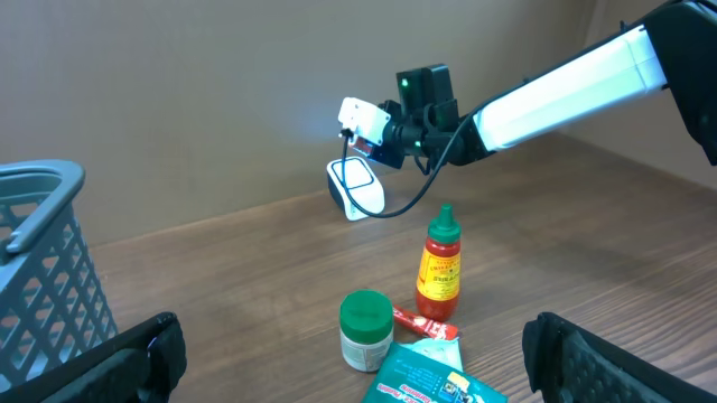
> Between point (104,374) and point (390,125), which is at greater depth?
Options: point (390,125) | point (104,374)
point (390,125)
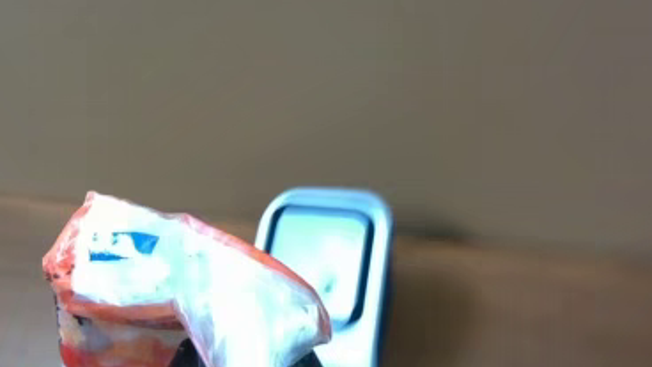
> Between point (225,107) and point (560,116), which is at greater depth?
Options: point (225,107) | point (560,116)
point (225,107)
